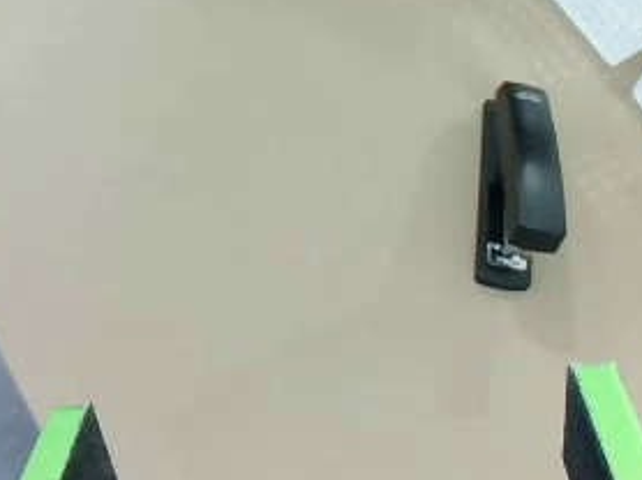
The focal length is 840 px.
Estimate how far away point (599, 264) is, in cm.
47.4
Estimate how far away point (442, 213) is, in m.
0.474
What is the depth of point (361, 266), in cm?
45.3
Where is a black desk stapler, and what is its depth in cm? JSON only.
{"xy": [523, 190], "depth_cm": 42.4}
